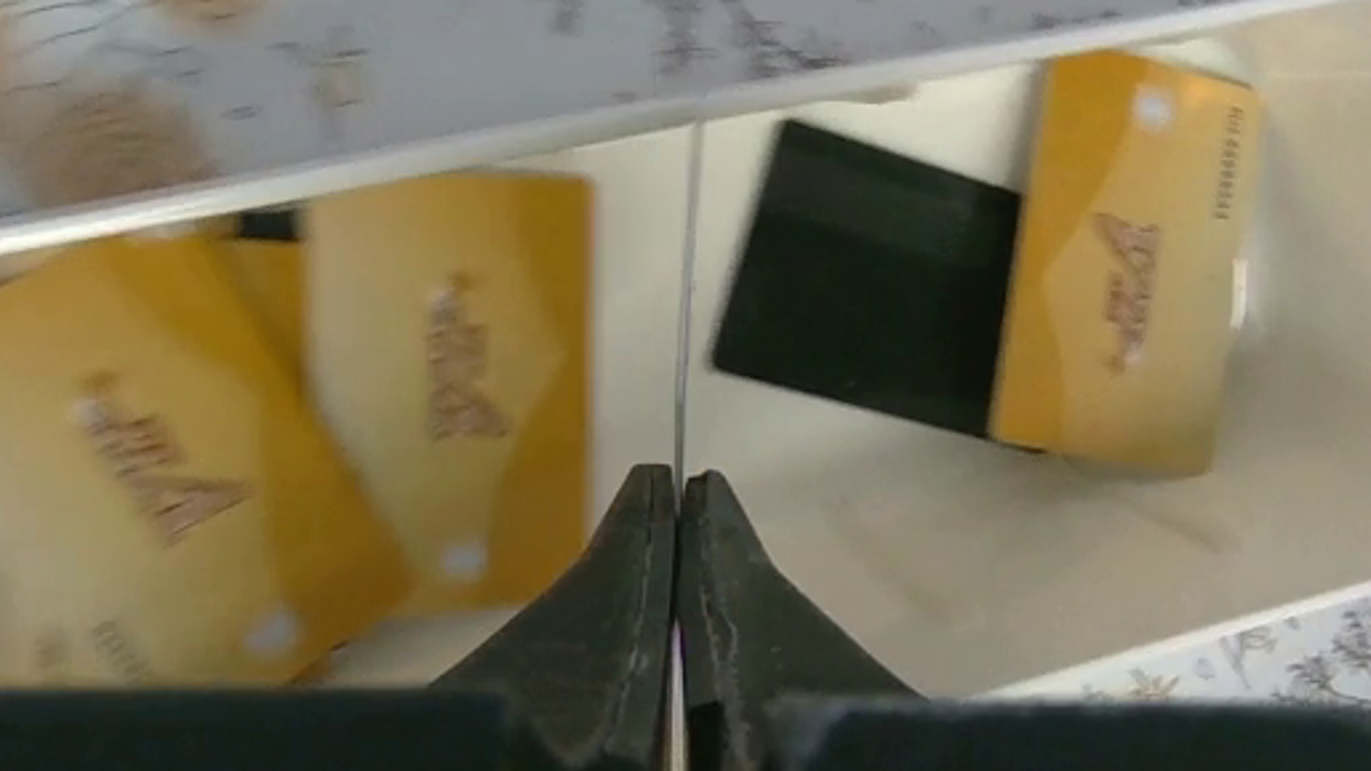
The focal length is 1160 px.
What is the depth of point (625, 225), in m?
0.232
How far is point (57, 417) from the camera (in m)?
0.186
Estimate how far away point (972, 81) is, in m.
0.243
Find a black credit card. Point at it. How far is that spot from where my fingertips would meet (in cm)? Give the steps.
Where the fingertips would meet: at (679, 489), depth ≈ 14.9 cm
Black credit card: at (876, 265), depth ≈ 24.5 cm
Forward = object depth - fingertip depth = 24.5 - 14.9 = 9.6 cm
Right of the fingertips ≈ 4.1 cm
Down from the fingertips ≈ -3.6 cm
Straight-line distance = √(forward² + right² + down²) = √(9.6² + 4.1² + (-3.6)²) = 11.0 cm
